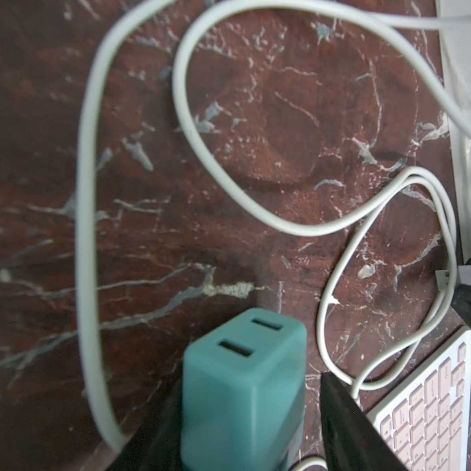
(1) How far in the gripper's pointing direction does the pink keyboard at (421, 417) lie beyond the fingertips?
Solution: 0.049 metres
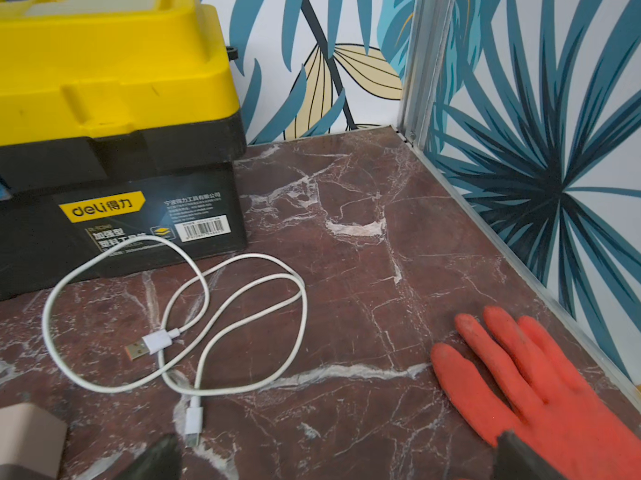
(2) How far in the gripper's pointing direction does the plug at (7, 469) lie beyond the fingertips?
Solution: 0.037 metres
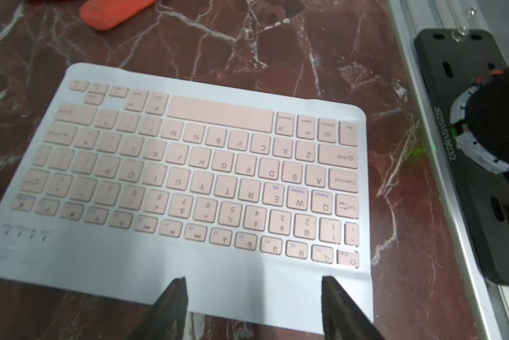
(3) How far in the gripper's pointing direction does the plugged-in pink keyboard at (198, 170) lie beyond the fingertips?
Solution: 0.083 metres
